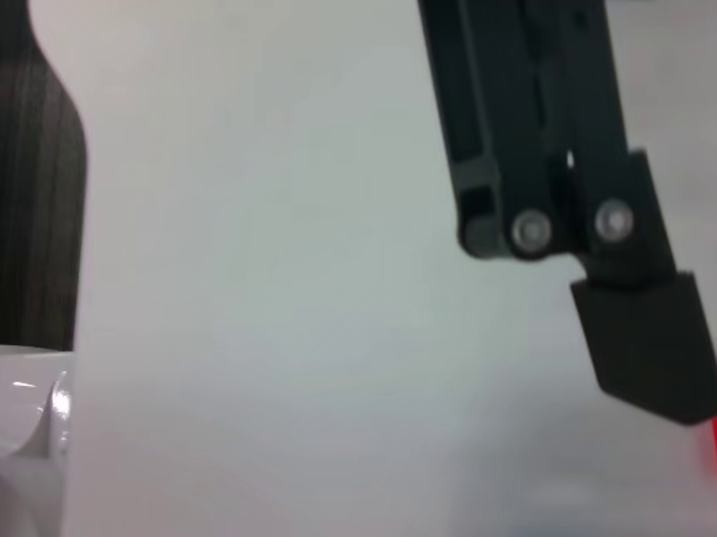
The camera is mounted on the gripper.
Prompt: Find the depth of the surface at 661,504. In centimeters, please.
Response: about 19.1 centimeters

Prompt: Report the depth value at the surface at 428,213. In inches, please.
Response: about 8.6 inches

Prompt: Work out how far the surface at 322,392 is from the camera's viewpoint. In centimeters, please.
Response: about 20.7 centimeters

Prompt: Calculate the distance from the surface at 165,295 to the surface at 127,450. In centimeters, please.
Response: about 4.4 centimeters

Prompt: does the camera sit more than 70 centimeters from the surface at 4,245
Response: yes

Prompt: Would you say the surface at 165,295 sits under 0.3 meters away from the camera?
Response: yes

